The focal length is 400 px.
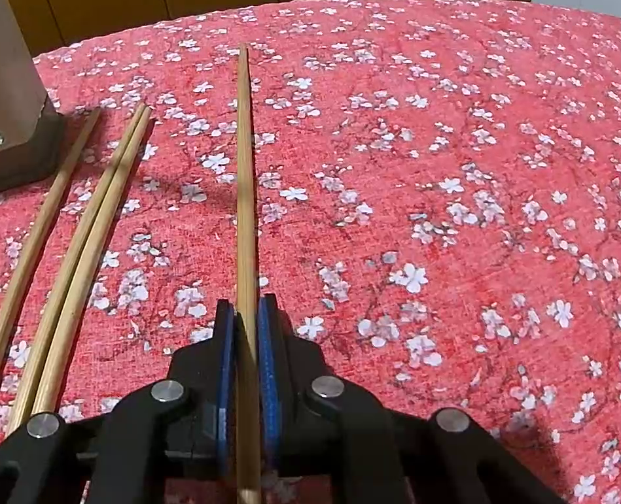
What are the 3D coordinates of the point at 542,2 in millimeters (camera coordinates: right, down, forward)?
(1084, -1030, 1310)

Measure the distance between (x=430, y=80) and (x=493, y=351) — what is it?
0.16m

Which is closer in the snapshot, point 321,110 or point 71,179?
point 71,179

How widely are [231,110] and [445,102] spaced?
0.12 m

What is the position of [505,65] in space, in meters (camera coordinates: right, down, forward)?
(0.139, -0.121, 0.232)

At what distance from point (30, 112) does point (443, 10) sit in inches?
12.40

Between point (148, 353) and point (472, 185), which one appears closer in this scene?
point (148, 353)

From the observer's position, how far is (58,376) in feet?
0.38

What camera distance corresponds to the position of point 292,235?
0.15 meters

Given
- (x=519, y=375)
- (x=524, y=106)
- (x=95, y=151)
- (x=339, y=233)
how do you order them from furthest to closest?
(x=524, y=106) > (x=95, y=151) > (x=339, y=233) > (x=519, y=375)

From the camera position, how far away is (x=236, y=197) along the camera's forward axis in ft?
0.54

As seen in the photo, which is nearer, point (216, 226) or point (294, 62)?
point (216, 226)

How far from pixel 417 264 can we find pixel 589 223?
9.4 centimetres

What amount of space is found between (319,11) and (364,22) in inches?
1.53

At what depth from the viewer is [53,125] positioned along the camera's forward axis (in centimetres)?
18.3

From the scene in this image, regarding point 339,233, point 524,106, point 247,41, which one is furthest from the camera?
point 247,41

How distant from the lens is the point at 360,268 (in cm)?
14.4

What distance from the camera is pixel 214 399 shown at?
0.08m

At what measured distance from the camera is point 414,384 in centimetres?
11.9

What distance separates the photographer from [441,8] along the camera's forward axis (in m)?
0.29

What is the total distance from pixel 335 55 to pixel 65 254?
0.632 feet

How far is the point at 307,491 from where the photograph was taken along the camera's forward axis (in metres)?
0.10

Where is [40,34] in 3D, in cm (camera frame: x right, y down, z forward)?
(-87.4, -71.4, 96.9)
